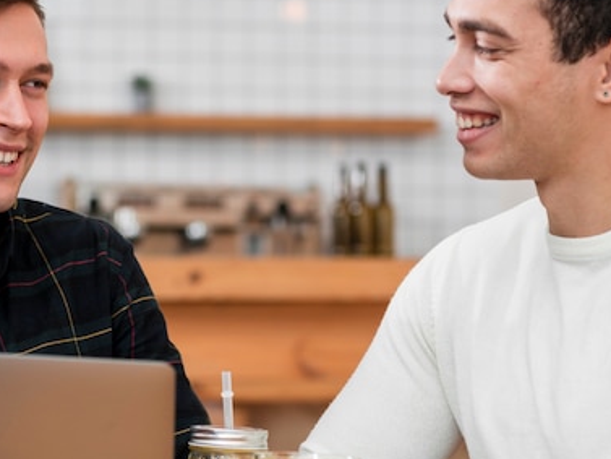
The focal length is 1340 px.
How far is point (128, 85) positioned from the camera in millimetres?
4603

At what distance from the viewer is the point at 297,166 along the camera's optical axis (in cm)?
469

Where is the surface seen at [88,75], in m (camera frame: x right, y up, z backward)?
(-0.75, 0.53, -4.59)

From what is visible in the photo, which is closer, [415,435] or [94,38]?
[415,435]

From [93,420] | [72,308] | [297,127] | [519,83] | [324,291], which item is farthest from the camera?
[297,127]

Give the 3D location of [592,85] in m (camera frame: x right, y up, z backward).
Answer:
(0.31, 0.16, -1.50)

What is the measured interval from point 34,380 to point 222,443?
267 millimetres

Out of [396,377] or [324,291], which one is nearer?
[396,377]

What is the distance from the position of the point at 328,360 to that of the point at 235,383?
0.27 meters

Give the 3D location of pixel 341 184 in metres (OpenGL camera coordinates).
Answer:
(0.12, 0.15, -4.58)

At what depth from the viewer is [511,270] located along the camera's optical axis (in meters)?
1.61

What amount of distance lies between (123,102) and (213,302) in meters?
1.29

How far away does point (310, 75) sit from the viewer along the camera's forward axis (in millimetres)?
4709

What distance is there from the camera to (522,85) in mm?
1489

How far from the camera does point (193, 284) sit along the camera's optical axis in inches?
138

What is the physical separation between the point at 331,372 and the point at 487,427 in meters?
2.08

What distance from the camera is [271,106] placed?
4.69 m

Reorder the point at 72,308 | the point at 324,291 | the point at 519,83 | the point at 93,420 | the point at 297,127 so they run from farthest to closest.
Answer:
the point at 297,127 → the point at 324,291 → the point at 72,308 → the point at 519,83 → the point at 93,420

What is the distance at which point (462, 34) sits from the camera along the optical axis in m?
1.52

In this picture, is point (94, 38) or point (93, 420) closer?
point (93, 420)

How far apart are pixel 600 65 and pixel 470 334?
0.34 metres

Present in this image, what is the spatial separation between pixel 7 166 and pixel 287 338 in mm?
1925

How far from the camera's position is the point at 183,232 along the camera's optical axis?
14.6ft
